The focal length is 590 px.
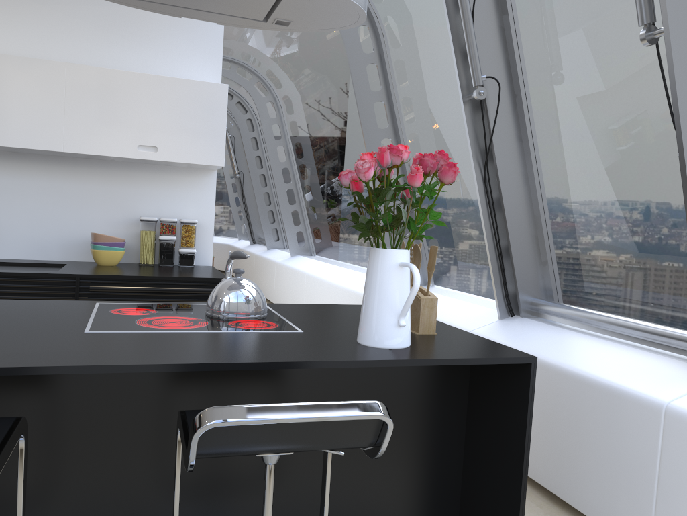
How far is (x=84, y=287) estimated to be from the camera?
10.3 feet

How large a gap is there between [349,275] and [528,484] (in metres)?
3.25

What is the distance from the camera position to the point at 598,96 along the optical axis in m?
2.77

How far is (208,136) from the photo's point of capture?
3.74 meters

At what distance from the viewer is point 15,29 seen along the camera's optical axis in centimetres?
365

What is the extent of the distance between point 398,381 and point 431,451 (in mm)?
284

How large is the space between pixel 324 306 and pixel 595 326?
142cm

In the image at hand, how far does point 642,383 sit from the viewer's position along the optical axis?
91.5 inches

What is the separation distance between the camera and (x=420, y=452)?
199 cm

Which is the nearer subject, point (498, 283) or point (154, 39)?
point (498, 283)

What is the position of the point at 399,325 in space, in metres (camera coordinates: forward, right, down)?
(1.71, 0.16, 0.19)

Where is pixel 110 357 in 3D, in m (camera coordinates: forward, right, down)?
(1.42, -0.55, 0.24)

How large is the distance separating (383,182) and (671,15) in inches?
46.5

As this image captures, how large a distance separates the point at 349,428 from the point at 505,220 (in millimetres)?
2387

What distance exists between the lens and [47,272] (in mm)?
3110

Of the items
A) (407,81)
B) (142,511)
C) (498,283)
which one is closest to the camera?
(142,511)

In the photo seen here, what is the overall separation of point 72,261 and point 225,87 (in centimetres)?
149

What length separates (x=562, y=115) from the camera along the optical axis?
3.03 metres

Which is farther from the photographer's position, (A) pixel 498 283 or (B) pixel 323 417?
(A) pixel 498 283

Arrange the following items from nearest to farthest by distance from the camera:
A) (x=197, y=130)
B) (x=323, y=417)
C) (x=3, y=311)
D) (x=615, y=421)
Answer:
(x=323, y=417) < (x=3, y=311) < (x=615, y=421) < (x=197, y=130)

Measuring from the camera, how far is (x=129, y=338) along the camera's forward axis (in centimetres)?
163

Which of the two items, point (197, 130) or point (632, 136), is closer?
point (632, 136)

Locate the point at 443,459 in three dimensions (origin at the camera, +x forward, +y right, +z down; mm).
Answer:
(2026, 342, 686)
